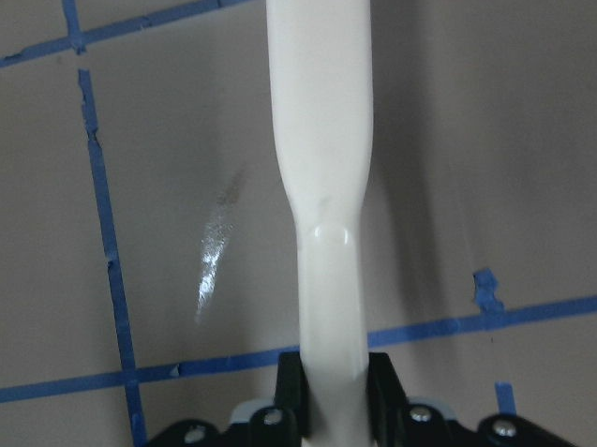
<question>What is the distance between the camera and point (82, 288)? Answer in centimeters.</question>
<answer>31 centimeters.</answer>
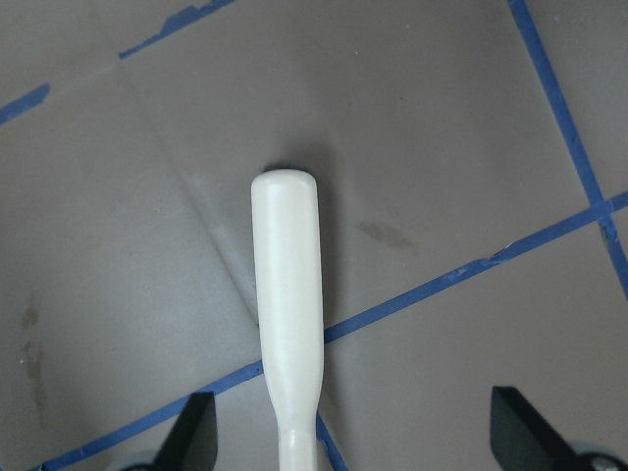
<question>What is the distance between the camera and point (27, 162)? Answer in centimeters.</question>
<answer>30 centimeters.</answer>
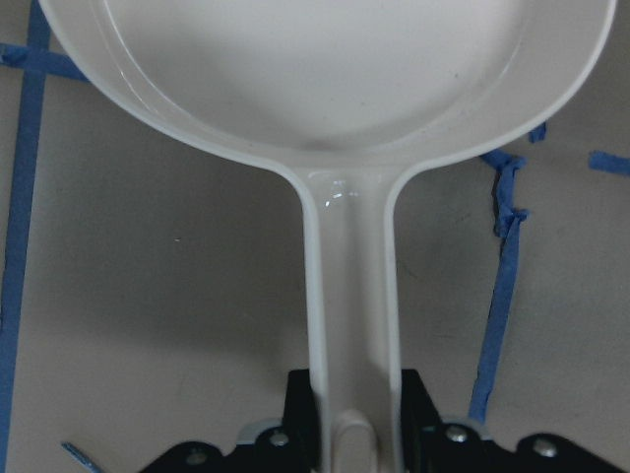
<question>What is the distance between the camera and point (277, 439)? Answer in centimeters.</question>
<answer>11 centimeters.</answer>
